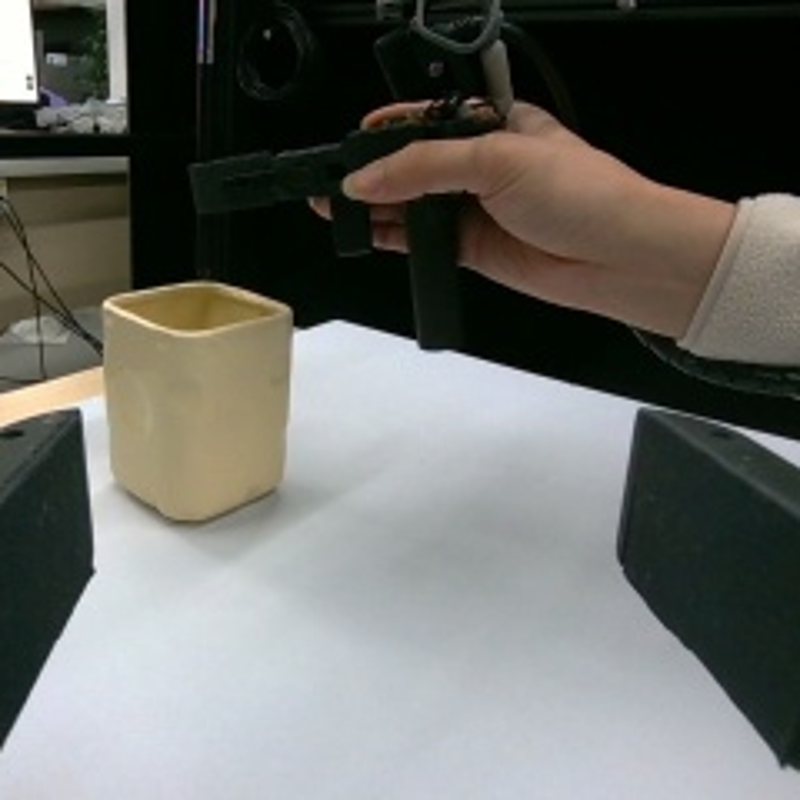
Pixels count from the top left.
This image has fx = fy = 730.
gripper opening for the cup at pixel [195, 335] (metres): 0.10
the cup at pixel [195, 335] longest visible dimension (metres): 0.14
